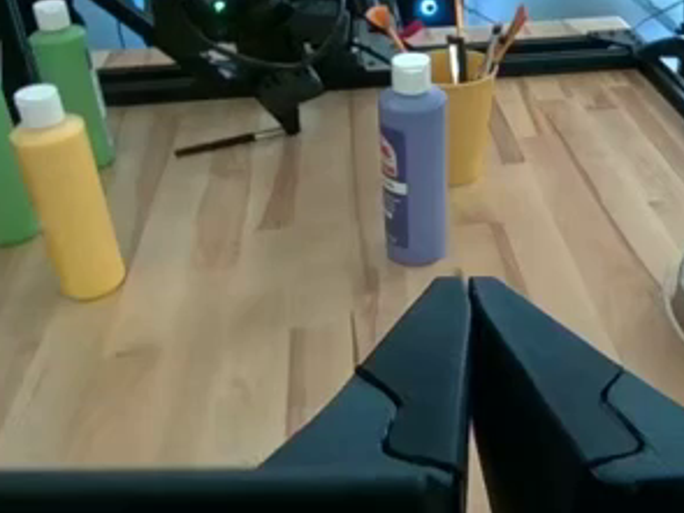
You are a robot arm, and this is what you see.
Camera-wise, the point at (664, 435) or the point at (295, 237), which is closer? Tell me briefly. Should be the point at (664, 435).
What's the spatial distance between the point at (636, 177) and the point at (664, 435)? Tell me briefly. About 26.0 inches, straight-line.
What's the camera's distance to the point at (636, 177)? Tell me briefly. Estimated at 26.4 inches.
Pick the farther one: the point at (641, 388) or the point at (221, 142). Tell me briefly. The farther one is the point at (221, 142).
If I'm looking through this camera, how far away is the point at (267, 398)? Tell me briefly. It's roughly 19.6 inches from the lens.
What's the depth of the point at (133, 353) in this frame? Tell me briefly. About 21.3 inches.
